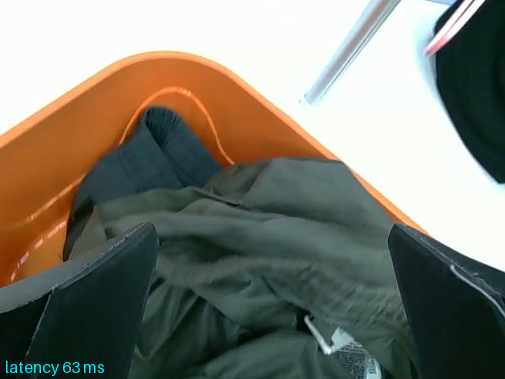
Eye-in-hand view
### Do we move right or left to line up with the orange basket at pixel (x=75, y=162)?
For the orange basket at pixel (x=75, y=162), it's left.

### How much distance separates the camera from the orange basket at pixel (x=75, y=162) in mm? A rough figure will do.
It's roughly 342 mm from the lens.

